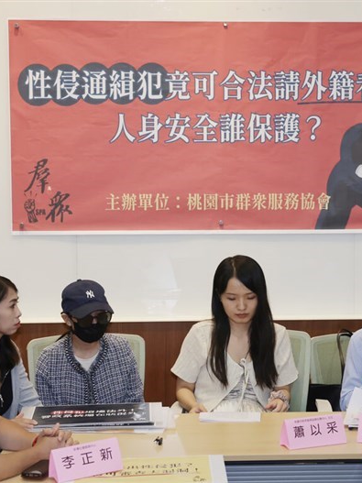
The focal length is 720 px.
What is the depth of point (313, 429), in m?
2.441
